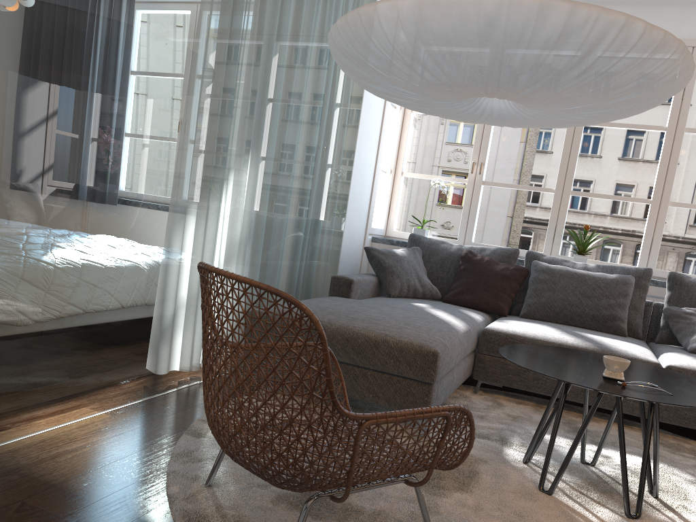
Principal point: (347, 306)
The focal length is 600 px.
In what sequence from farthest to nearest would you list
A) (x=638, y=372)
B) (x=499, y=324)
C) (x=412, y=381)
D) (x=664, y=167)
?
(x=664, y=167) → (x=499, y=324) → (x=412, y=381) → (x=638, y=372)

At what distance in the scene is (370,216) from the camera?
4.76m

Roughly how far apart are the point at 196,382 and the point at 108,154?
4.00 feet

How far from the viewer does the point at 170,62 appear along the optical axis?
237 cm

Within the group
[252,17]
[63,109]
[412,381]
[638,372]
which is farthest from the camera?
[252,17]

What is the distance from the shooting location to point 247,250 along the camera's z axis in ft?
10.4

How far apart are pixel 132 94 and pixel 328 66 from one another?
172 centimetres

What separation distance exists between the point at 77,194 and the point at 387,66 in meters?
1.23

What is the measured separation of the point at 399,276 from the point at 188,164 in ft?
6.10

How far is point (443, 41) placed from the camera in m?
2.02

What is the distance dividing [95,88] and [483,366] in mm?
2425

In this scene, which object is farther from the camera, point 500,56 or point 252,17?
point 252,17

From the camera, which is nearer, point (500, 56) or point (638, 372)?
point (500, 56)

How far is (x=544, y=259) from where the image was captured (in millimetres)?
4193

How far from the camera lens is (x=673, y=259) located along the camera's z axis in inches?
2026

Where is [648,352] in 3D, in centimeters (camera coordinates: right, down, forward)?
(168, 26, 335)

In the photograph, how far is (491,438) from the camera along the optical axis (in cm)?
275

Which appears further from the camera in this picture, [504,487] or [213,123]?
[213,123]

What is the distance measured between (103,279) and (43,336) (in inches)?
12.4

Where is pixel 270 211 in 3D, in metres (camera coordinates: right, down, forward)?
(-0.43, -0.52, 3.31)

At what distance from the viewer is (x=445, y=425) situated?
5.19 feet

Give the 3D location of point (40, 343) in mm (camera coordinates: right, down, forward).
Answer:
(-1044, 127, 2040)

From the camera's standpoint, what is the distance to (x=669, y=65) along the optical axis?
2052mm
